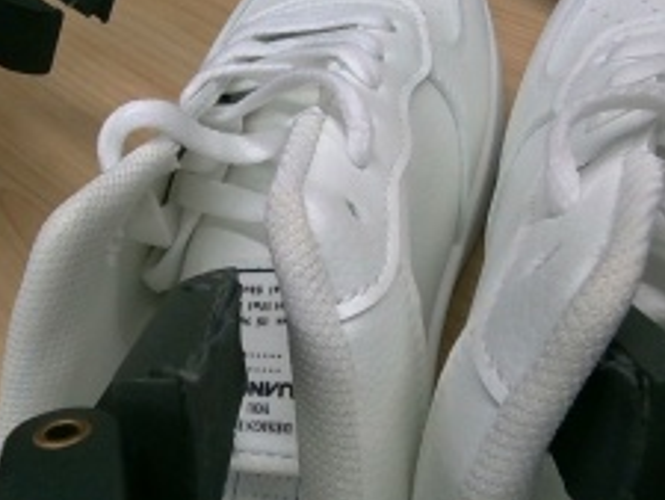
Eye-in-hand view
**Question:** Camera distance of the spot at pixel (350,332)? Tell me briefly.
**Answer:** In camera coordinates, the spot at pixel (350,332) has a depth of 9.4 centimetres.

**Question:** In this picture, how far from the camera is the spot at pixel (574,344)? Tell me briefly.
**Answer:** Measured from the camera, the spot at pixel (574,344) is 7.6 centimetres away.

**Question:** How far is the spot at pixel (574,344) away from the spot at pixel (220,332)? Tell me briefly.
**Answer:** Going straight from the spot at pixel (574,344) to the spot at pixel (220,332) covers 4.5 centimetres.

